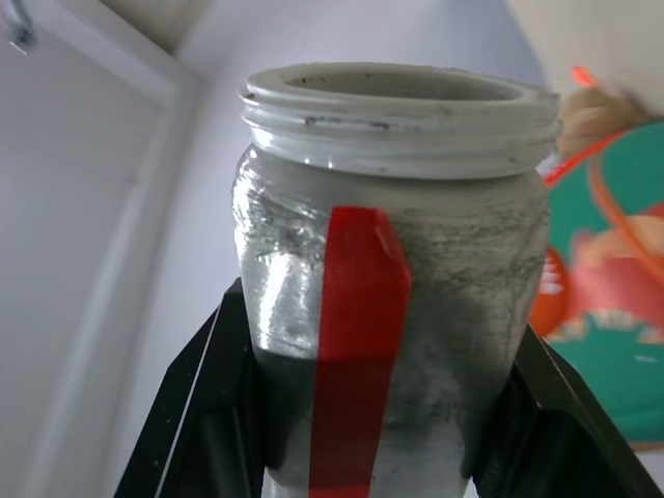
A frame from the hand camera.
Q: Distance of the spot at pixel (x=288, y=451) from the lens, in m? Leave out the unit.
A: 0.067
Q: Estimate the distance between the camera and the spot at pixel (x=186, y=417). (in m) Leave out the unit.
A: 0.057
Q: Is the spot at pixel (x=410, y=427) less than 0.04m from the camera?
A: No.
Q: How distant is the spot at pixel (x=516, y=379) from the spot at pixel (x=394, y=68), in m? Leave out the unit.
A: 0.060
